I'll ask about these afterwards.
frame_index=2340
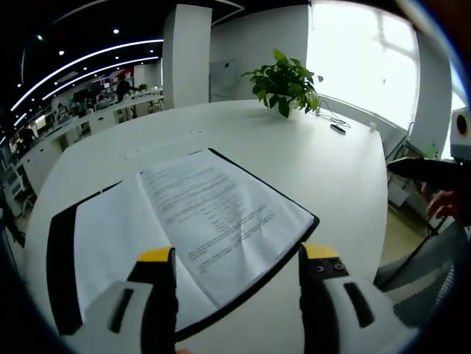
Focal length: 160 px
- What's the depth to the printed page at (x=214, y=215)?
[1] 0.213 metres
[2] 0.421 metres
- [1]
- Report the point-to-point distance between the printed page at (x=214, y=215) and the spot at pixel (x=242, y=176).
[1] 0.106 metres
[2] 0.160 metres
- [1]
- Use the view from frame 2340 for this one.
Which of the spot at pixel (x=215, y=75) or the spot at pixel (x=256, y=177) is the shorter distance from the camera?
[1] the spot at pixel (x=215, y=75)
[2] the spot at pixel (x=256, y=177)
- [2]
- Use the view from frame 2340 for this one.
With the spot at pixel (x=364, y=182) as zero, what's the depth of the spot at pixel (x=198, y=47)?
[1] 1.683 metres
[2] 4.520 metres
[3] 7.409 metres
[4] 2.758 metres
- [1]
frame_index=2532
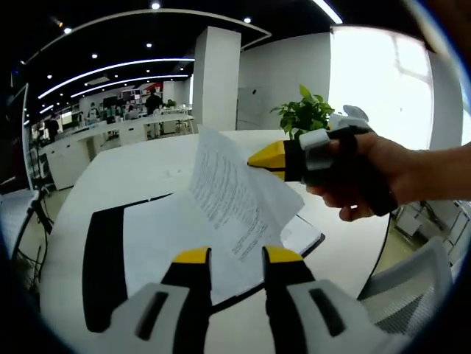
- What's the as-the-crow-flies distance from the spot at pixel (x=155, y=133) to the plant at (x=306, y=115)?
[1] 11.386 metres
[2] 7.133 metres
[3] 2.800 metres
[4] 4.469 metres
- [4]
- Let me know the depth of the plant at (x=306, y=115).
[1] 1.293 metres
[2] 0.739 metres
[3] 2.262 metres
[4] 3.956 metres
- [2]
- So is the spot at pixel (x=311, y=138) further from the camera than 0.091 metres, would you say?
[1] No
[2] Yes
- [2]
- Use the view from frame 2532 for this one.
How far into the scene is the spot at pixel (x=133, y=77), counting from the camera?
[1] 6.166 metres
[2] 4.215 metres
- [2]
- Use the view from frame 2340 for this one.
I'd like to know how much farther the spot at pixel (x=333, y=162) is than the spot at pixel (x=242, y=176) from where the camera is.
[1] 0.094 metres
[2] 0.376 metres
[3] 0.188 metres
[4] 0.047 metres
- [1]
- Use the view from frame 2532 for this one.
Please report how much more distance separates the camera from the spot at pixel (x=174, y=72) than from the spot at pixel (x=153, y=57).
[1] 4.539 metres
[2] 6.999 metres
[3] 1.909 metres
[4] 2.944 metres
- [3]
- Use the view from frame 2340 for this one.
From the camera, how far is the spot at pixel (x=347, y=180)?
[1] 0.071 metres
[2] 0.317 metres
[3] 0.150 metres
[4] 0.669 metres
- [2]
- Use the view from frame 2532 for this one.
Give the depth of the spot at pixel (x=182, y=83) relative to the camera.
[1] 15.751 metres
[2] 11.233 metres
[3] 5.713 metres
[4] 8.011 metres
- [3]
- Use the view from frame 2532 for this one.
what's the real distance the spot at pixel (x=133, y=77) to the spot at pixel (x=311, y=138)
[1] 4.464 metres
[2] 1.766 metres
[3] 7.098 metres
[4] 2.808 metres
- [3]
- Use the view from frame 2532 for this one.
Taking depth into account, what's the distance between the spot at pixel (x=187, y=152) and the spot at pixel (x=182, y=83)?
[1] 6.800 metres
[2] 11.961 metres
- [1]
